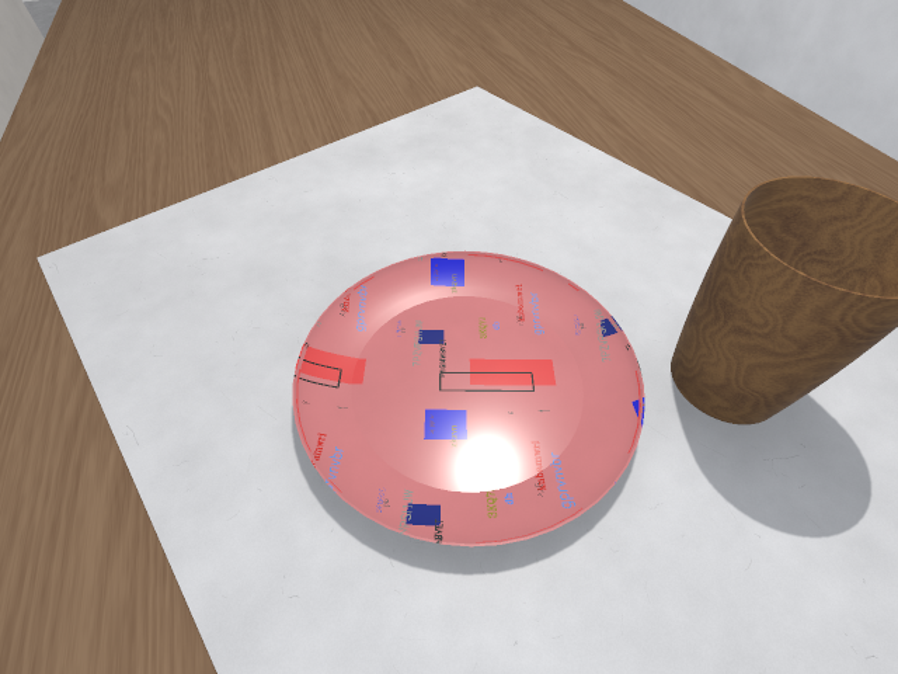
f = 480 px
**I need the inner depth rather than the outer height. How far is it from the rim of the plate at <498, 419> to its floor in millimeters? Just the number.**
14

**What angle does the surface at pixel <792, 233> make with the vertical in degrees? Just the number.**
3

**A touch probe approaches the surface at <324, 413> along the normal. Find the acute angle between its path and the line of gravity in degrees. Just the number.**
23

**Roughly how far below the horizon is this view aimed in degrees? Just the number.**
51

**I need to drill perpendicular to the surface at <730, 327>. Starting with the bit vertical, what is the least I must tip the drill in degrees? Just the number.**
86

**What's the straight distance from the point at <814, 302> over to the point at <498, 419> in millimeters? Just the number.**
153

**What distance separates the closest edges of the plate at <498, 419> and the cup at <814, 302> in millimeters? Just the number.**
23

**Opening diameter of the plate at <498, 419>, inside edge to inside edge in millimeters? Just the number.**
195

